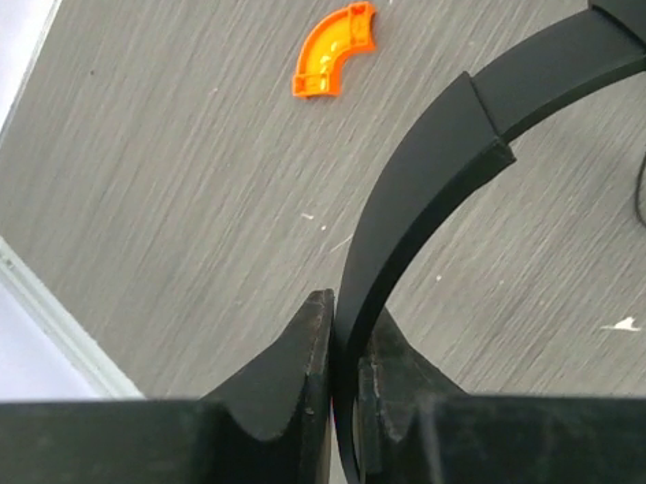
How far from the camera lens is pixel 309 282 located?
0.482 metres

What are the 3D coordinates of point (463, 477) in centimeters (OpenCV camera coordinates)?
(0.7, 1.2, 3.1)

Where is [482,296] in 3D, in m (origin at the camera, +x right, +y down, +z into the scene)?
(0.113, 0.038, 0.415)

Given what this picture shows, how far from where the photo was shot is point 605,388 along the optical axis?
1.237 ft

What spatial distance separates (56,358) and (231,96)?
37.7cm

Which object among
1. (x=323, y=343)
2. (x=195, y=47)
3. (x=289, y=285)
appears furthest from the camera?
(x=195, y=47)

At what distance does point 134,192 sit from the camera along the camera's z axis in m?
0.573

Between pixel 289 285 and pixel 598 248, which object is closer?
pixel 598 248

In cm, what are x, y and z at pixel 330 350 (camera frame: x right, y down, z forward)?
(0.2, 2.0, 10.9)

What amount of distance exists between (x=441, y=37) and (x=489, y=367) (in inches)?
9.42

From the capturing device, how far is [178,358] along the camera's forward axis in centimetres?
55.2

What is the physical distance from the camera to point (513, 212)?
402 millimetres

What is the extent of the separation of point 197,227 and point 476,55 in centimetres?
28.0

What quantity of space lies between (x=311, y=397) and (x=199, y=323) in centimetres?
47.1

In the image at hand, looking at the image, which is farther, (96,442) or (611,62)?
(611,62)

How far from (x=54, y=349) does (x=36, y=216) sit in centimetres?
15.5

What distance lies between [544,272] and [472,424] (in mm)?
388

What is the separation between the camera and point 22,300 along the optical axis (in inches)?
27.71

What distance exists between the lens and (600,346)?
1.240 ft

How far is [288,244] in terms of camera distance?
491 millimetres

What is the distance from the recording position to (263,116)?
0.499 m

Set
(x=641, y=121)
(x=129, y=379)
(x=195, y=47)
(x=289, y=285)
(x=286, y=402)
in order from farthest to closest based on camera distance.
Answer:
1. (x=129, y=379)
2. (x=195, y=47)
3. (x=289, y=285)
4. (x=641, y=121)
5. (x=286, y=402)

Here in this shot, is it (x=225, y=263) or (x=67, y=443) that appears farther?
(x=225, y=263)
